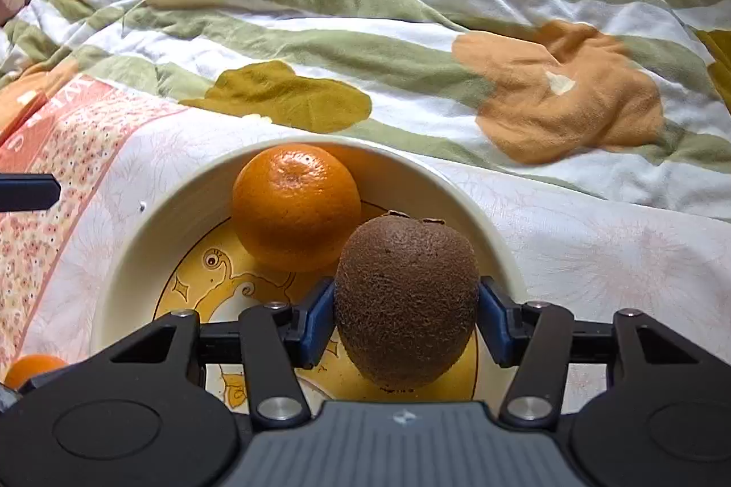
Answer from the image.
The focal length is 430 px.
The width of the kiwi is four centimetres.
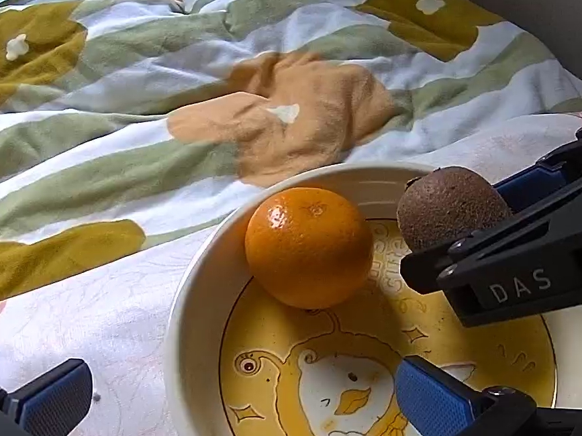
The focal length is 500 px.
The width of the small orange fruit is six centimetres.
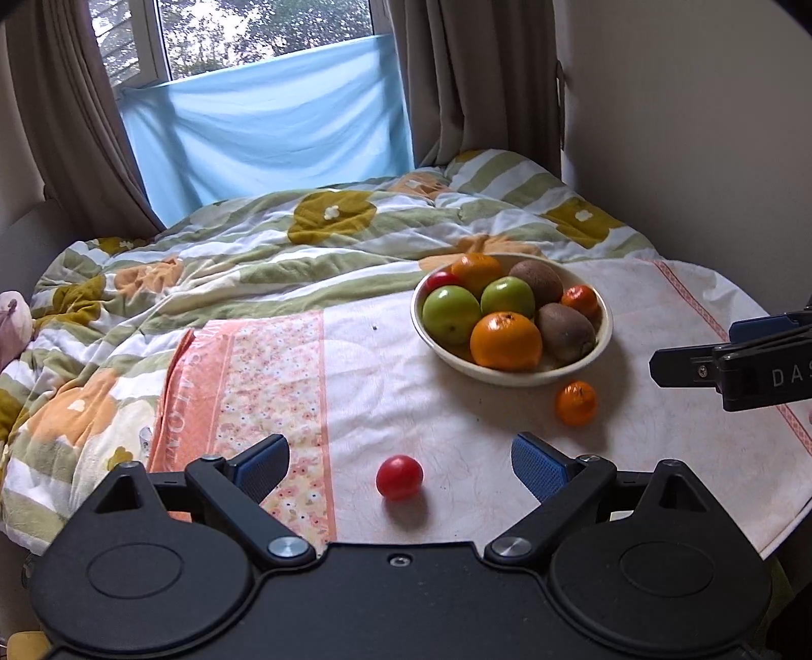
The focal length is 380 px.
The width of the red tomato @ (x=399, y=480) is three centimetres.
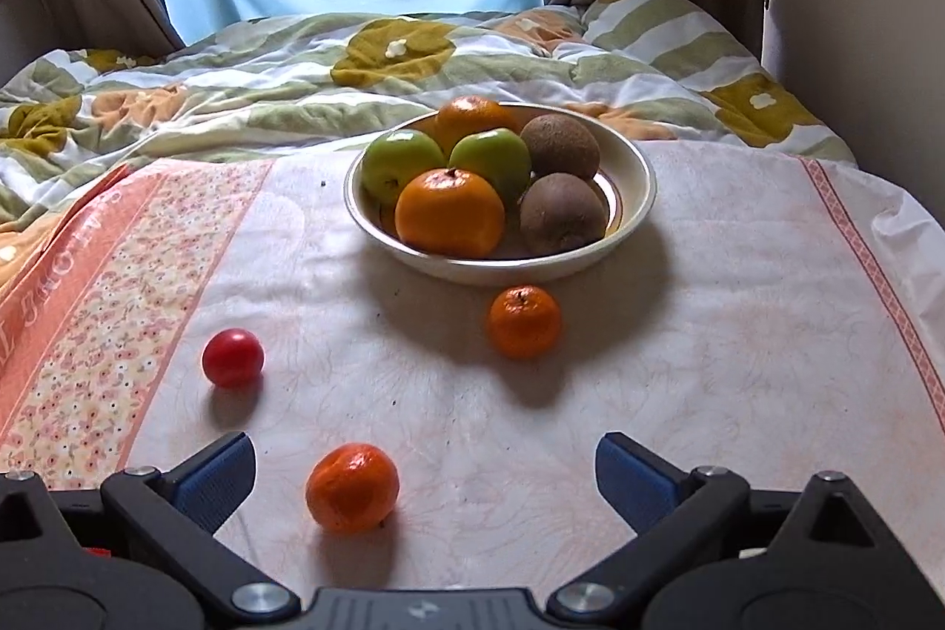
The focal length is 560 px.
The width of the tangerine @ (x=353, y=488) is four centimetres.
